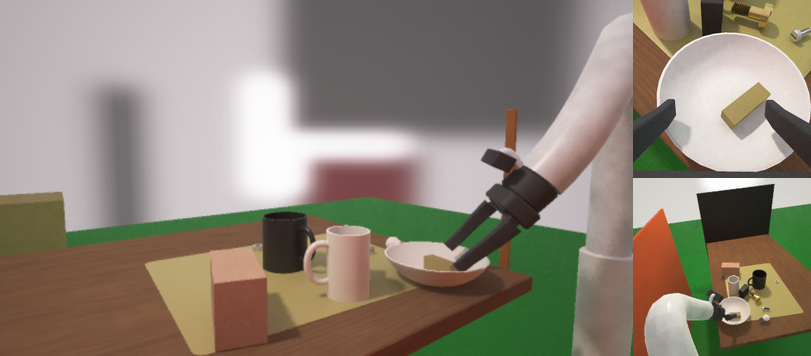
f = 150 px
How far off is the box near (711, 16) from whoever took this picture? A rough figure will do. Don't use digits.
twenty-two centimetres

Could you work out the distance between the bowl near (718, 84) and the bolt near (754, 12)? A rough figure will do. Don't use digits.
fourteen centimetres

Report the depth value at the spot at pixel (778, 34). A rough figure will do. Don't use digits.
twenty-seven centimetres

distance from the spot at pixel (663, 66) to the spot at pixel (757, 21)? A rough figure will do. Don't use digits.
eighteen centimetres

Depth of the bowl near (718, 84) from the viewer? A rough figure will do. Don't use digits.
twenty-one centimetres

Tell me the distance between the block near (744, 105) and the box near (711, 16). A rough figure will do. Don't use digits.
fourteen centimetres

